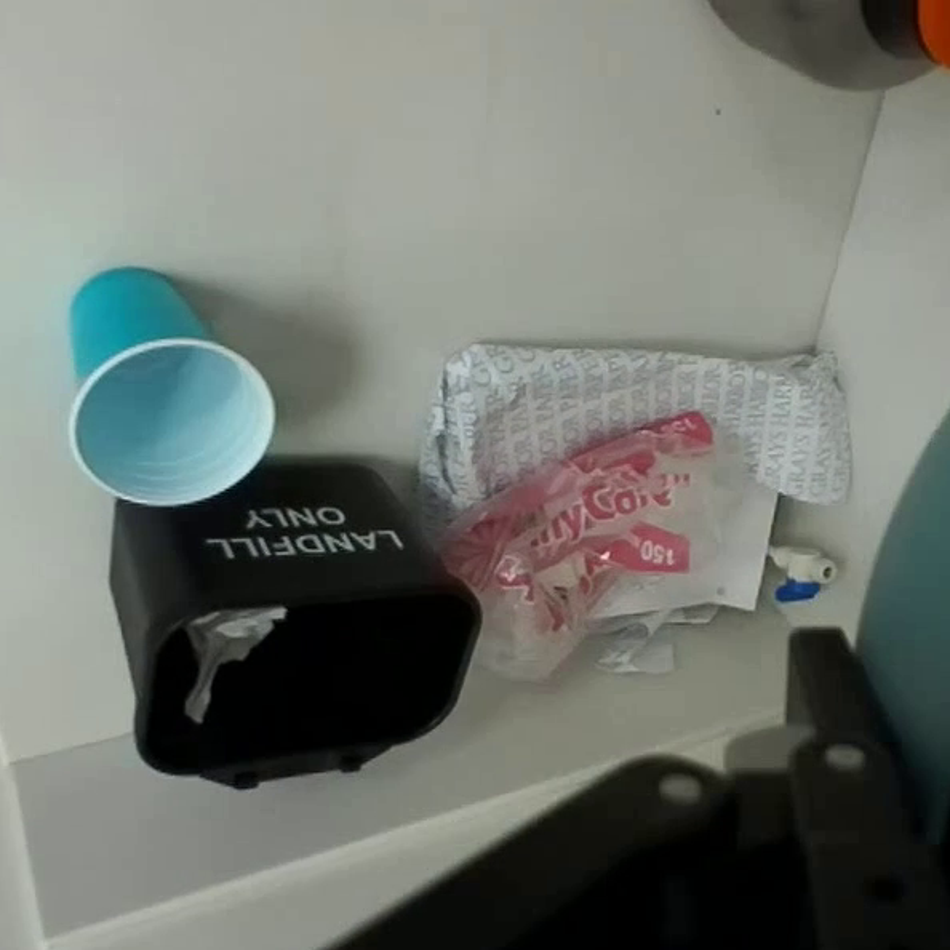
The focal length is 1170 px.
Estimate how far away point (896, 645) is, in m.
0.144
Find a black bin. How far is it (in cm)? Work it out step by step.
Pixel: (303, 546)
Opposite edges: (270, 462), (323, 769)
Size in the image = √((323 − 270)² + (769 − 462)²) = 312 px
Real size ≈ 19.6 cm
Distance = focal length × real size ÷ size in the image = 1170 × 19.6 ÷ 312 = 73.5 cm
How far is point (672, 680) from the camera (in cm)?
98.0
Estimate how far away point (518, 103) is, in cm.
70.4
